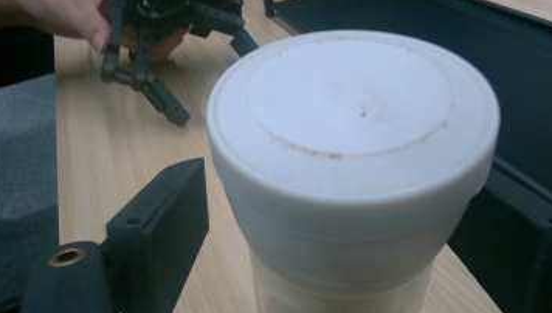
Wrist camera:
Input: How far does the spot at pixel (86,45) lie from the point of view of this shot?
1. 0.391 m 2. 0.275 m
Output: 1
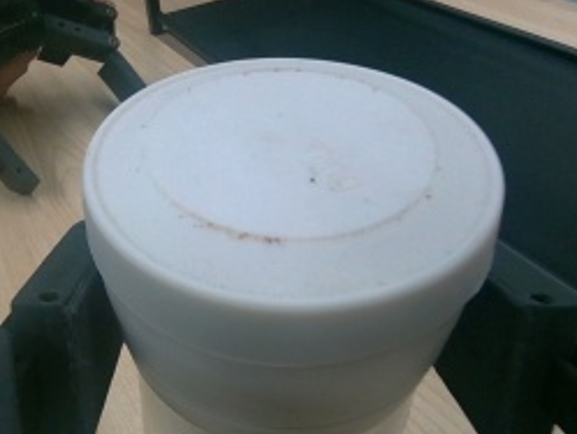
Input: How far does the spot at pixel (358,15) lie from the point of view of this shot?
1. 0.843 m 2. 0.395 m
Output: 2
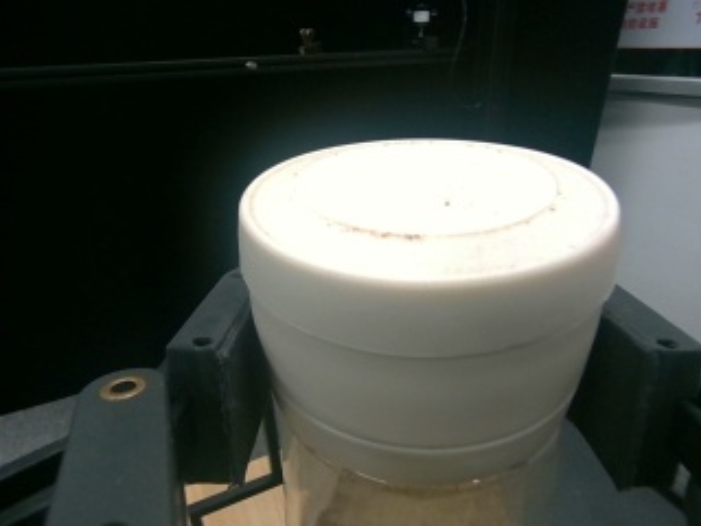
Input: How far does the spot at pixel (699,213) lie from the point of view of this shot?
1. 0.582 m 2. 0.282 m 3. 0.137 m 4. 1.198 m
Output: 4
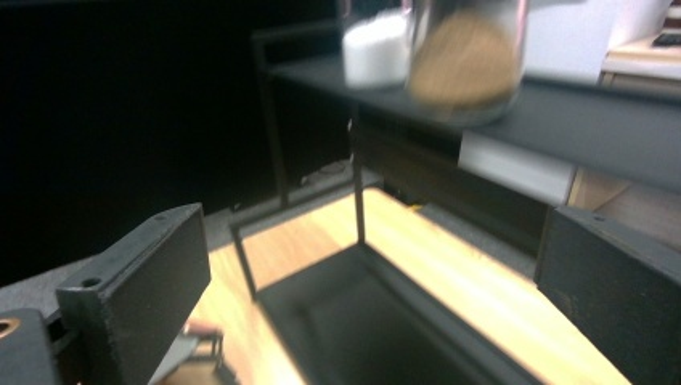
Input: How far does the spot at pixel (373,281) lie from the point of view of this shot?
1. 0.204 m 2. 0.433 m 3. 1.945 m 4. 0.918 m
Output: 2
